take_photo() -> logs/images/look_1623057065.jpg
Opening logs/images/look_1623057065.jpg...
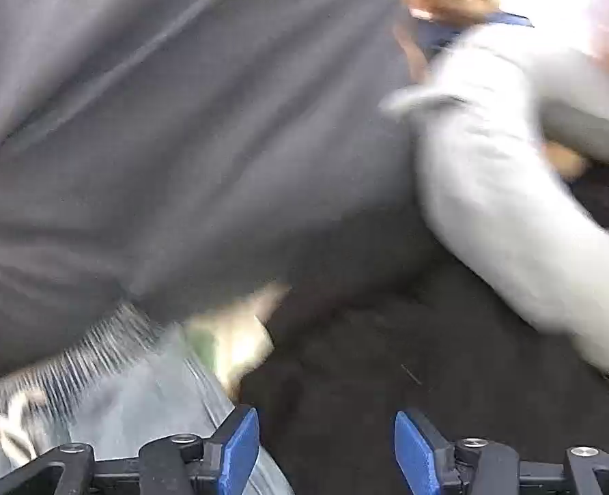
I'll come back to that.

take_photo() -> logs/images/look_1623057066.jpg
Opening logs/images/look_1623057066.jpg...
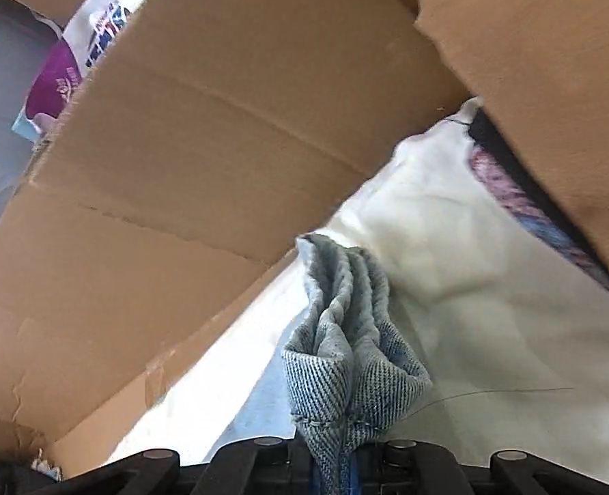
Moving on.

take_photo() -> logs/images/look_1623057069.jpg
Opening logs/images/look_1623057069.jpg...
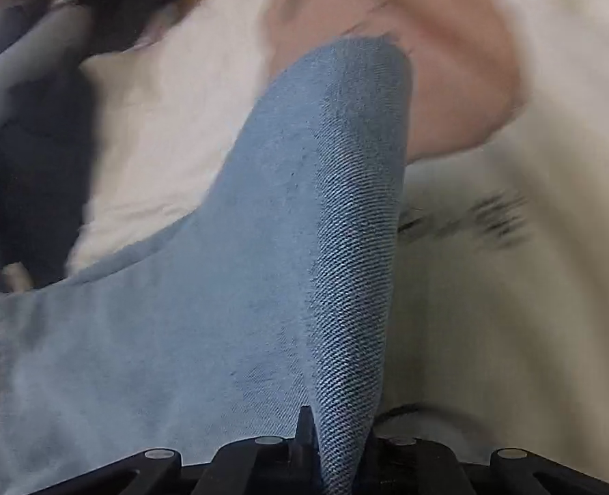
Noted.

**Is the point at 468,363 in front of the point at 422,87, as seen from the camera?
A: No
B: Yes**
B: Yes

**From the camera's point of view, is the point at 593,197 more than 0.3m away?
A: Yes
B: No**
B: No

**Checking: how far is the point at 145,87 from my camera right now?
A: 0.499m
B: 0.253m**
A: 0.499m

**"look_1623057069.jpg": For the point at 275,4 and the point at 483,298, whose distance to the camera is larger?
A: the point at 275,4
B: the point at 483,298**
A: the point at 275,4

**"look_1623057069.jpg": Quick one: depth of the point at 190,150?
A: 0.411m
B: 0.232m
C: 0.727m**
A: 0.411m

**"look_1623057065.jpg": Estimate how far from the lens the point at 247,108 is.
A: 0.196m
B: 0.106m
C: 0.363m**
C: 0.363m

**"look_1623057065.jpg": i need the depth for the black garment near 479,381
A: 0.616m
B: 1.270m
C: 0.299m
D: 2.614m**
C: 0.299m

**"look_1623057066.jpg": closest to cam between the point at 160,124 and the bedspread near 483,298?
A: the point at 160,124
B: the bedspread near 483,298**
B: the bedspread near 483,298

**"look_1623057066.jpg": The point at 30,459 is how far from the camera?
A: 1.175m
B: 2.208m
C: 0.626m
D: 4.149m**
C: 0.626m

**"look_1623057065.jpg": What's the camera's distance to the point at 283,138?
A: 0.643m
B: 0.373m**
B: 0.373m

